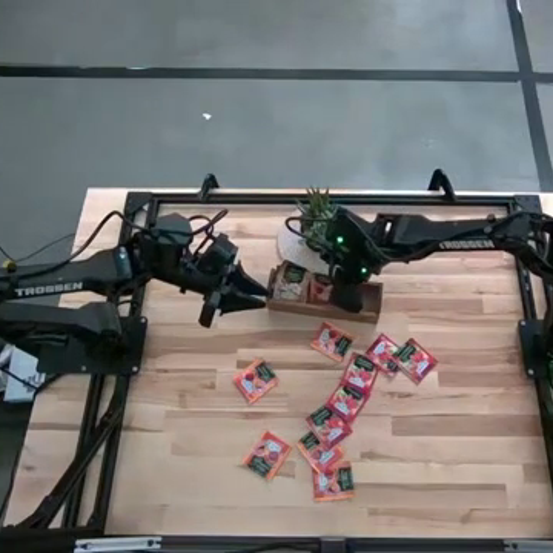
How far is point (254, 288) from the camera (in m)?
0.877
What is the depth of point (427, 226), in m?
0.795
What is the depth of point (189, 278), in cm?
82.0
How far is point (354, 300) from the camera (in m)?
0.927
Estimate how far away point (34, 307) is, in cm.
81.9
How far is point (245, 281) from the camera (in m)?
0.874
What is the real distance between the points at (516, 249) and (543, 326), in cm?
26.7
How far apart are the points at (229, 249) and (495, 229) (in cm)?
41.9
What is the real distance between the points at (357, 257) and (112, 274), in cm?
41.9
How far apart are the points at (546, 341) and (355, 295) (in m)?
0.374
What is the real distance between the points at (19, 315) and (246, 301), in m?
0.365
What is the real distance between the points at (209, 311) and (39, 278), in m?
0.252
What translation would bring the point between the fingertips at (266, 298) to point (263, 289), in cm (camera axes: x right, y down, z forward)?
-0.6, -1.6, 0.8
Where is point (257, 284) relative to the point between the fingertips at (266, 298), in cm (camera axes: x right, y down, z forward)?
-1.7, -2.4, 0.5
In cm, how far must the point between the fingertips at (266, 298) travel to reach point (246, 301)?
4.4
